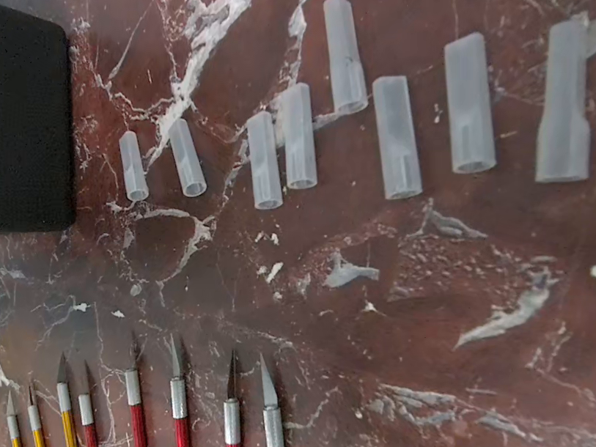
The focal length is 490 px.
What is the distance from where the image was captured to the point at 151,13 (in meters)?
0.30

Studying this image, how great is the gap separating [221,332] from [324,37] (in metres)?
0.14

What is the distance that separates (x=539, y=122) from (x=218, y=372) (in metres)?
0.18

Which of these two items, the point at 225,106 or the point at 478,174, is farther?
the point at 225,106

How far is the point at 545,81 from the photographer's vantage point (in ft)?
0.55

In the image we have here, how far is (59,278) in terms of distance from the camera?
0.37 meters

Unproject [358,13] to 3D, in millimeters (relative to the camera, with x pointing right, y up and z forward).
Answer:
(21, 76, 210)

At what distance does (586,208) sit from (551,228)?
10 mm

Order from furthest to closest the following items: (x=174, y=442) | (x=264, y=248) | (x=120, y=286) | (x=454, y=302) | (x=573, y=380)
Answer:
(x=120, y=286) > (x=174, y=442) > (x=264, y=248) > (x=454, y=302) > (x=573, y=380)

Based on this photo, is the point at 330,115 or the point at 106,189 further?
the point at 106,189

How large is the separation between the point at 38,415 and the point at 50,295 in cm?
10.6

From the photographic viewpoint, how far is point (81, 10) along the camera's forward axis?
0.35 m

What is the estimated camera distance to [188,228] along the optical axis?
273 mm

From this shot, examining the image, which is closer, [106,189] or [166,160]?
[166,160]

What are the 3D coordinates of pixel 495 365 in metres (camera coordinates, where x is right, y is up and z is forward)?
(0.064, -0.045, 0.173)

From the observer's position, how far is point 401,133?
0.19 metres

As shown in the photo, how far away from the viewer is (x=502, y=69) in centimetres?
17.6

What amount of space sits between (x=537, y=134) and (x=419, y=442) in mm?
107

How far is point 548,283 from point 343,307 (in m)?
0.07

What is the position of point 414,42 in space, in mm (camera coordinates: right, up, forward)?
(40, 60, 195)

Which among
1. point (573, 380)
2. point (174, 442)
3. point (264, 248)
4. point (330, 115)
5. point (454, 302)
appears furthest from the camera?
point (174, 442)

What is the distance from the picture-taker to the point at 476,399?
0.577 ft

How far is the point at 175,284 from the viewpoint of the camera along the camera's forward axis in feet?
0.92
